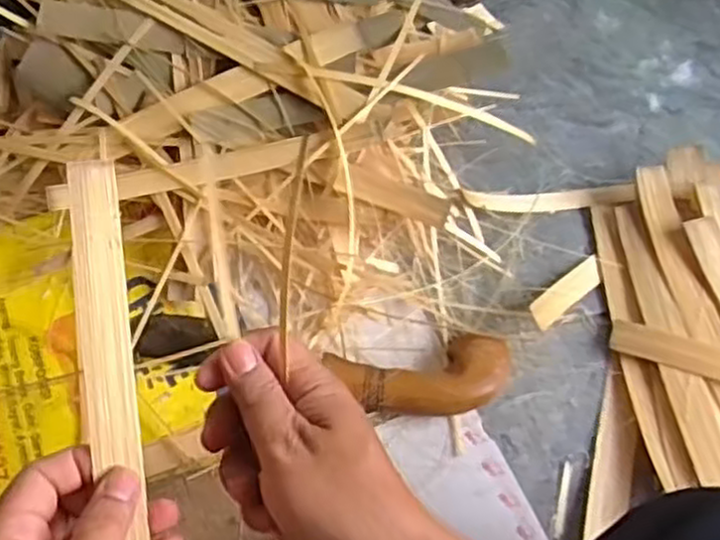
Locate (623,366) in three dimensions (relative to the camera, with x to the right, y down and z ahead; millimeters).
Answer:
(207, 74, 624)

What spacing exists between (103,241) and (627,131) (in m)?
0.563

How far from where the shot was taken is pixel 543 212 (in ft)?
2.265

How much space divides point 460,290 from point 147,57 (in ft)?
1.080

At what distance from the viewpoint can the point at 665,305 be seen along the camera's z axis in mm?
643

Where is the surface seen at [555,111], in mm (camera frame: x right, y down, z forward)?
(194, -160, 754)

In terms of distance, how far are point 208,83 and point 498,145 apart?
0.278m

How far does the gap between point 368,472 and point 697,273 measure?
1.379 feet

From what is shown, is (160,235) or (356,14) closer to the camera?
(160,235)

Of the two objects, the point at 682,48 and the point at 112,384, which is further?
the point at 682,48

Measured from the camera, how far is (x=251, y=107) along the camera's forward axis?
61.7 centimetres

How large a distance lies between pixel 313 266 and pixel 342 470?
0.972 ft

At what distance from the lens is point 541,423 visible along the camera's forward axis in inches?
23.98

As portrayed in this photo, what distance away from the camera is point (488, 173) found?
0.705m

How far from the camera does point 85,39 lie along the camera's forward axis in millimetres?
625

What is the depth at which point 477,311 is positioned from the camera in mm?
637

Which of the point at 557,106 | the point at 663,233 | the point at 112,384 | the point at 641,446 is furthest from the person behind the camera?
the point at 557,106

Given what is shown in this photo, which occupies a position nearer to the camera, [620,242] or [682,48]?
[620,242]

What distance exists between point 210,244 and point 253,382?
25.4 centimetres

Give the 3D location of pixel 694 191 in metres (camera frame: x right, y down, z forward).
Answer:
(0.290, -0.071, 0.675)

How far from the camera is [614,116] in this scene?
748 mm

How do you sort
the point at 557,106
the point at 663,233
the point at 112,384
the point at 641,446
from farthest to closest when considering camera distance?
the point at 557,106 > the point at 663,233 > the point at 641,446 > the point at 112,384

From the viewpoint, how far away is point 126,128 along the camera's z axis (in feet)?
1.993
